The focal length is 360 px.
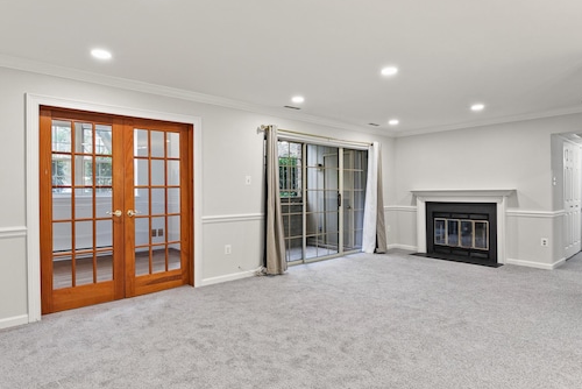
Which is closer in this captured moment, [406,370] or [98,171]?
[406,370]

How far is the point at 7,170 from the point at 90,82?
1.10 metres

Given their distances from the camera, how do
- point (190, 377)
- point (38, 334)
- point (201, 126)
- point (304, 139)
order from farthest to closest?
point (304, 139), point (201, 126), point (38, 334), point (190, 377)

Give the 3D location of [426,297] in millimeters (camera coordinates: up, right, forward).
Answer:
(-1099, 1451, 3766)

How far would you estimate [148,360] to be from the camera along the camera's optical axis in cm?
245

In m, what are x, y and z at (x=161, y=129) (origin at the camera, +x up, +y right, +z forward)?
(0.74, -1.49, 4.12)

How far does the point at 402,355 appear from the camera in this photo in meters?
2.46

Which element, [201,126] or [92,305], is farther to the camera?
[201,126]

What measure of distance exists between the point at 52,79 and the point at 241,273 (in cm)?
294

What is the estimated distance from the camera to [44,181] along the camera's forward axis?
3.33 m

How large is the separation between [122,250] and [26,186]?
3.52 ft

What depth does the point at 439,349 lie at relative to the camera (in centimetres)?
253

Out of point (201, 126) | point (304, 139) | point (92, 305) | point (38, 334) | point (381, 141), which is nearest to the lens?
point (38, 334)

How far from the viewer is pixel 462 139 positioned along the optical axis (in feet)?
20.0

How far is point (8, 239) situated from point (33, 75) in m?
1.47

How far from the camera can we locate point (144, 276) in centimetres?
402

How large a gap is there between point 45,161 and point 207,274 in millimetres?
2066

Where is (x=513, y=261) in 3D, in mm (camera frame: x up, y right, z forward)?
(-1039, 3468, 5451)

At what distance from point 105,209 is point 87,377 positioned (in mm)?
1918

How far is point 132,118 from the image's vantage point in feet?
12.7

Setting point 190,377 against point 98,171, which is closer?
point 190,377

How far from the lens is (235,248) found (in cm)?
465

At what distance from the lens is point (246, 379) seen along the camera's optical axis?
7.20ft
